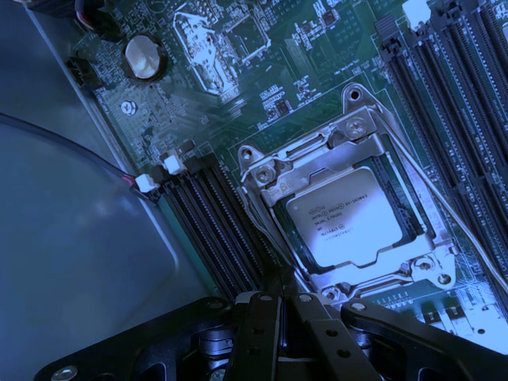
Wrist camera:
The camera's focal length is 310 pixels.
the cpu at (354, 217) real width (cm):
4
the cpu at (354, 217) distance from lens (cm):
14
